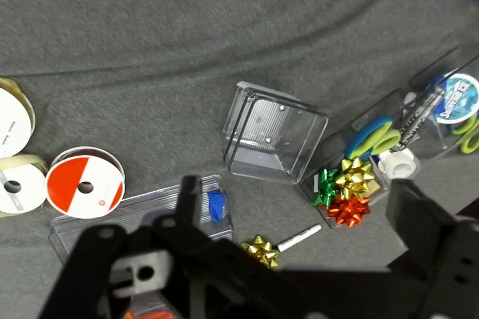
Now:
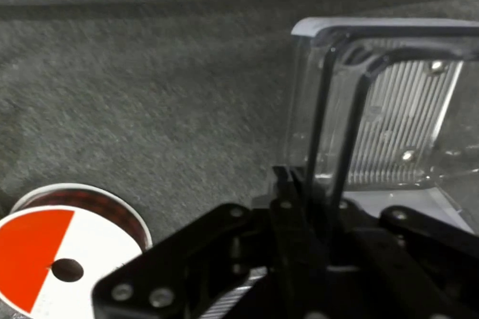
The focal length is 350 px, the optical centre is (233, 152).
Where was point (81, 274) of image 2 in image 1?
[92, 189]
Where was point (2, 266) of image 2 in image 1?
[53, 188]
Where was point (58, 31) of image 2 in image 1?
[75, 78]
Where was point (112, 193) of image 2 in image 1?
[102, 149]
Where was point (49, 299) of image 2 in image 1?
[77, 203]
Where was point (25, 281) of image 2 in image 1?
[65, 195]
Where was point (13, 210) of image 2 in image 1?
[54, 161]
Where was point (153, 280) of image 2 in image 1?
on the gripper
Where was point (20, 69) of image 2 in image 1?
[57, 95]
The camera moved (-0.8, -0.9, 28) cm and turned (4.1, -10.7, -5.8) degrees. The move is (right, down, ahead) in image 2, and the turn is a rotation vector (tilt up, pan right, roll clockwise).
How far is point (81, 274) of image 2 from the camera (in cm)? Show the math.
Same point in image 1: (92, 189)
Lens distortion: small
Without the rotation = (92, 189) rotated by (-4.1, 10.7, 5.8) degrees = (158, 201)
Disparity in x = 158 - 81 = 77 px
Pixels from centre = 158 - 233 = -75 px
Depth = (focal length × move right - pixels from centre × move ahead) / disparity = (350 × (-0.8) - (-75) × 28) / 77 = (-280 - (-2100)) / 77 = 1820 / 77 = 23.6 cm
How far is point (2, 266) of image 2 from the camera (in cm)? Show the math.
Same point in image 1: (53, 188)
Lens distortion: small
Without the rotation = (53, 188) rotated by (-4.1, 10.7, 5.8) degrees = (124, 196)
Disparity in x = 124 - 2 = 122 px
Pixels from centre = 124 - 233 = -109 px
Depth = (focal length × move right - pixels from centre × move ahead) / disparity = (350 × (-0.8) - (-109) × 28) / 122 = (-280 - (-3052)) / 122 = 2772 / 122 = 22.7 cm
